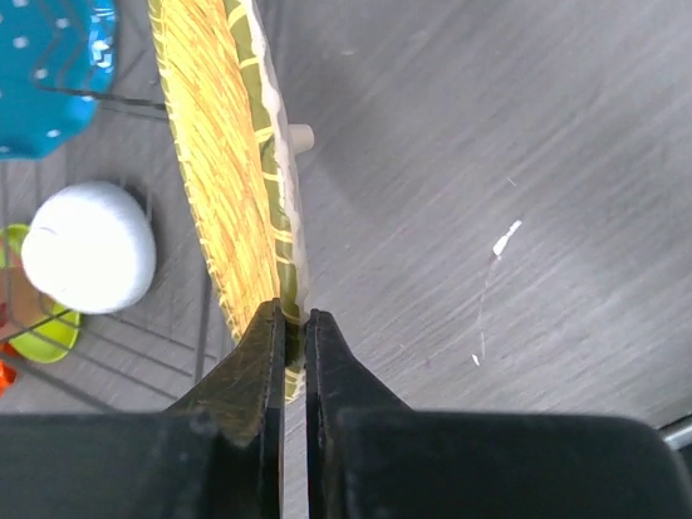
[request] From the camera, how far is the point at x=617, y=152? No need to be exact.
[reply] 33 cm
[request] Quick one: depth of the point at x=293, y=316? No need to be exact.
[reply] 13 cm
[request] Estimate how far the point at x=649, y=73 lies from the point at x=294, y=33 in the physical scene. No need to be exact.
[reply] 23 cm
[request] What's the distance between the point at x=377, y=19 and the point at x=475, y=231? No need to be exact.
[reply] 16 cm
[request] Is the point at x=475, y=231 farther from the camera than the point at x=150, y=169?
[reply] no
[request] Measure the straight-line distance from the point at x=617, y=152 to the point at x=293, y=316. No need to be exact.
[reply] 28 cm
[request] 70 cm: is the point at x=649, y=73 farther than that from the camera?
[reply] no
